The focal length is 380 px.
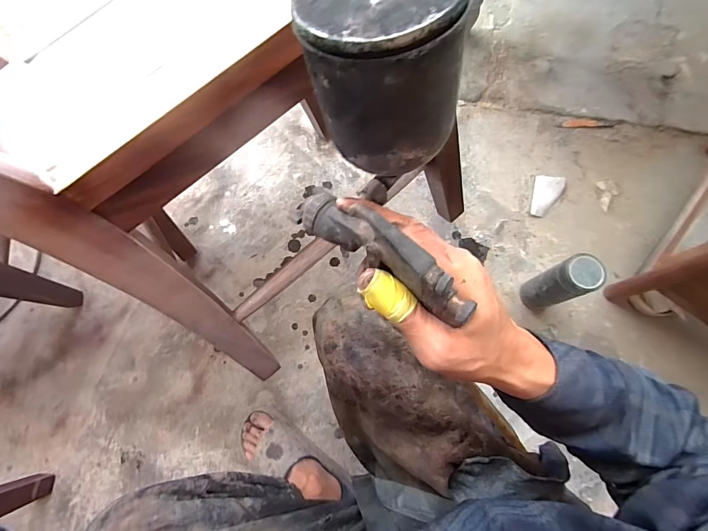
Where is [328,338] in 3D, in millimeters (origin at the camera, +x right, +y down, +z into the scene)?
(-28, 82, 423)

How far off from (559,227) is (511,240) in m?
0.119

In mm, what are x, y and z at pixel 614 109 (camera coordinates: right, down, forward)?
(711, -425, 1028)

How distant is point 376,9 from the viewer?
5.87 inches

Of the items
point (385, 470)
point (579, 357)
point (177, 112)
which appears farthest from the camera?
point (385, 470)

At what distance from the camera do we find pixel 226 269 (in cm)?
89.7

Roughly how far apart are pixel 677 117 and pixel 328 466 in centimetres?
124.0

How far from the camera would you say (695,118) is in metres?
1.023

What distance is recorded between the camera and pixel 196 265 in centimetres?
90.4

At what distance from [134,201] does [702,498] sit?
0.484 metres

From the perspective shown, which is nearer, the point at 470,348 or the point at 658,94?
the point at 470,348

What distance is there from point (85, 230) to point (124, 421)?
2.159 feet

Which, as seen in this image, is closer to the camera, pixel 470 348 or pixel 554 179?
pixel 470 348

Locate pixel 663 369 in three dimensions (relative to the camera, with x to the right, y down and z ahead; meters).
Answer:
(0.666, 0.224, 0.811)

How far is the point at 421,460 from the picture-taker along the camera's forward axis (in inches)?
16.59

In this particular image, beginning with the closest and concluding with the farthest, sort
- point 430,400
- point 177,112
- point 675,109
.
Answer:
point 177,112 → point 430,400 → point 675,109

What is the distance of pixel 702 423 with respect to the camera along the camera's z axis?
0.977 feet

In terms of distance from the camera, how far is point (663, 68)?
42.50 inches

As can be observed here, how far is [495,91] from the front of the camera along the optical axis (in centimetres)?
103.0

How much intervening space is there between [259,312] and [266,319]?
0.022 meters

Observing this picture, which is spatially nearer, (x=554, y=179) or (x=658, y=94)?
(x=554, y=179)

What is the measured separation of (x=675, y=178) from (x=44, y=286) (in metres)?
1.468

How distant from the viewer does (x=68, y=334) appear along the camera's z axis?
87.0 cm
